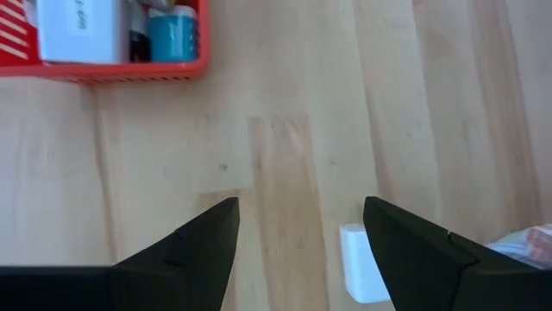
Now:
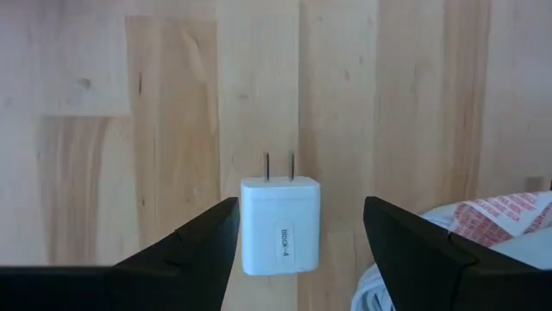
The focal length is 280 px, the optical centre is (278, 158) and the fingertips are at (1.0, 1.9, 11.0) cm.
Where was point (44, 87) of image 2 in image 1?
[197, 174]
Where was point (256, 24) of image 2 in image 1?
[336, 109]
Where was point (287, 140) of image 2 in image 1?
[369, 191]
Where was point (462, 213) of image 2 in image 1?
[534, 238]
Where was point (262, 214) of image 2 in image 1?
[365, 252]
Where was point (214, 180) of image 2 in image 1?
[318, 230]
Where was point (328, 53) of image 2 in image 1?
[392, 121]
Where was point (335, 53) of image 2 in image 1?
[397, 120]
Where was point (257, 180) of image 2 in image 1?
[354, 226]
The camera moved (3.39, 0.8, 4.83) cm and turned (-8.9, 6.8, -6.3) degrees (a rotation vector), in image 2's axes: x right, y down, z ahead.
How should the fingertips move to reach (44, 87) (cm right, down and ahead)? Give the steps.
Match in image 1: (197, 174)
Lens distortion: small
With the camera's turn undone = (197, 174) rotated by (8.9, -6.8, 6.3) degrees = (160, 119)
Parallax in x = 160 − 44 = 116 px
Pixels from centre = 160 − 278 = -118 px
Depth = (focal length × move right − pixels from centre × move ahead) ÷ parallax = (280 × 3.39 − (-118) × 4.83) ÷ 116 = (949.2 − (-569.94)) ÷ 116 = 1519.14 ÷ 116 = 13.1 cm
Right of the camera ≈ -11.1 cm
Down from the camera ≈ -3.3 cm
Offset = (right, down, depth) − fingertips = (-11.1, -3.3, 13.1) − (1.0, 1.9, 11.0) = (-12.1, -5.2, 2.1) cm
Between the fingers? no
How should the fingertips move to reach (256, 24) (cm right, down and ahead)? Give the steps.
Match in image 1: (336, 109)
Lens distortion: small
With the camera's turn undone = (336, 109) rotated by (8.9, -6.8, 6.3) degrees = (311, 69)
Parallax in x = 311 − 256 = 55 px
Pixels from centre = 311 − 278 = 33 px
Depth = (focal length × move right − pixels from centre × move ahead) ÷ parallax = (280 × 3.39 − 33 × 4.83) ÷ 55 = (949.2 − 159.39) ÷ 55 = 789.81 ÷ 55 = 14.4 cm
Right of the camera = (x − centre x) × depth ÷ focal length = (256 − 278) × 14.4 ÷ 280 = -1.1 cm
Down from the camera = (y − centre y) × depth ÷ focal length = (24 − 158) × 14.4 ÷ 280 = -6.9 cm
Offset = (right, down, depth) − fingertips = (-1.1, -6.9, 14.4) − (1.0, 1.9, 11.0) = (-2.1, -8.8, 3.4) cm
Between the fingers? no
